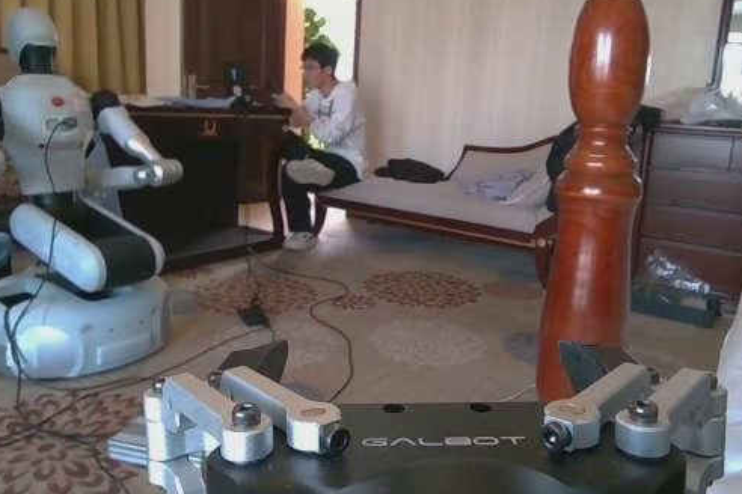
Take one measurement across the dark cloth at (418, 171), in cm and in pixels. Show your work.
True size ~ 41.7 cm
Opposite edges: (386, 165), (446, 177)
Size in pixels = sqrt((446 - 386)**2 + (177 - 165)**2) = 61 px
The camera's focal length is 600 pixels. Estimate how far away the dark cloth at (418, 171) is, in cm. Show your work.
Depth = focal length * true size / size in pixels = 600 * 41.7 / 61 = 410.2 cm
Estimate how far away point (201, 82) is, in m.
4.428
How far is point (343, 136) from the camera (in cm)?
357.1
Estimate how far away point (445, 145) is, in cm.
415.5
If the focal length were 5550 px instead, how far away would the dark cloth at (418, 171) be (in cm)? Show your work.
Depth = focal length * true size / size in pixels = 5550 * 41.7 / 61 = 3794.0 cm
